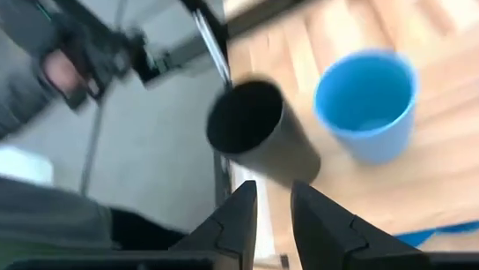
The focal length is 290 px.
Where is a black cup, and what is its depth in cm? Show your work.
Location: (254, 130)
Endpoints: (229, 90), (285, 185)
Size in pixels = sqrt((285 - 229)**2 + (185 - 90)**2) = 110 px
Physical size ~ 10.7 cm
Distance from the camera = focal length * physical size / size in pixels = 290 * 10.7 / 110 = 28.2 cm
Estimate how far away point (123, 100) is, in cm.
226.6
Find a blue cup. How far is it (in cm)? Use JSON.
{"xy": [367, 87], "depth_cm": 27.0}
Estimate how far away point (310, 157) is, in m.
0.284
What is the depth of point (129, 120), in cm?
212.4
